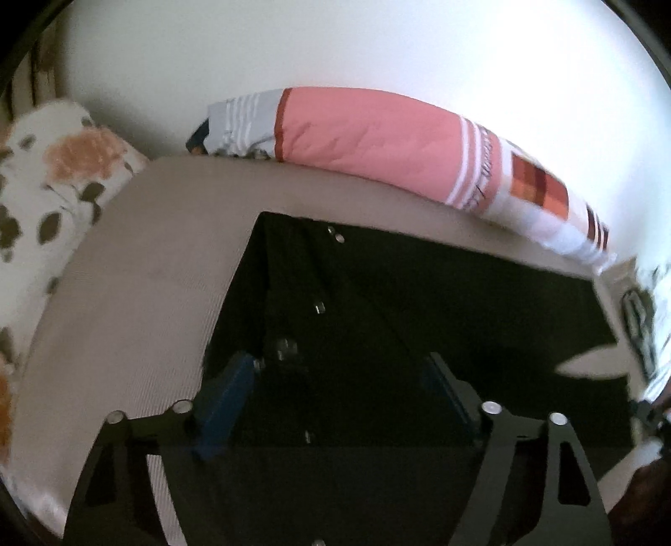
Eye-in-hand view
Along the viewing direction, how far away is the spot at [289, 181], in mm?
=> About 343 mm
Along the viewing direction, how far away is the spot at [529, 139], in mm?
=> About 342 mm
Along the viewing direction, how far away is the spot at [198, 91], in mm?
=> About 338 mm
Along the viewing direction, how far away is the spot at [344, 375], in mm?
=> About 183 mm
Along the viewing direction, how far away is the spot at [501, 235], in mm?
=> About 396 mm
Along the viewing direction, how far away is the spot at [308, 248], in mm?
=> About 254 mm
